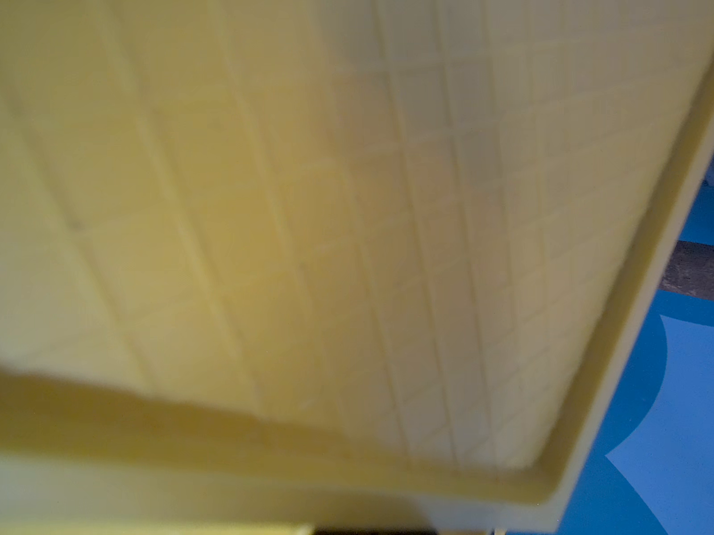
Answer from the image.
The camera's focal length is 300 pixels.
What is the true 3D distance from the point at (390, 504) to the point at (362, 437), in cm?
~1.5 centimetres
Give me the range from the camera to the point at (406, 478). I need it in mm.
~73 millimetres
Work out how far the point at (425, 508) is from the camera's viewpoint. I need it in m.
~0.079 metres
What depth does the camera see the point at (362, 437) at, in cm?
~8.1 centimetres
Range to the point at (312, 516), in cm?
~7.2 centimetres
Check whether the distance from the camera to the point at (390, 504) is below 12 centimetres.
yes
